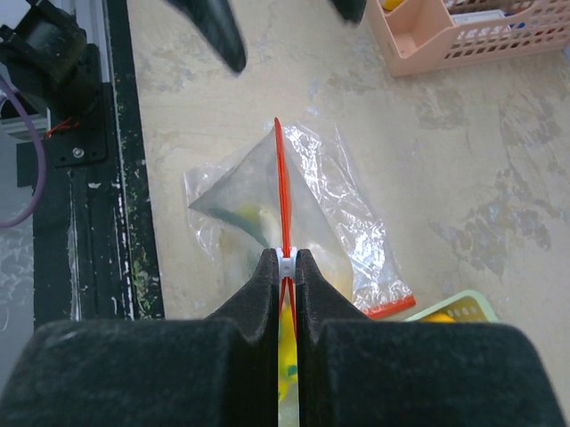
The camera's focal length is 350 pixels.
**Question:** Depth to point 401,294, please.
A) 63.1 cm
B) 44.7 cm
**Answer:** B

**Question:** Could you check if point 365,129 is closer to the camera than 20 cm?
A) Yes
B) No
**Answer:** B

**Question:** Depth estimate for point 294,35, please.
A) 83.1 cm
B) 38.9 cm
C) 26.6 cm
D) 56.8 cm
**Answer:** D

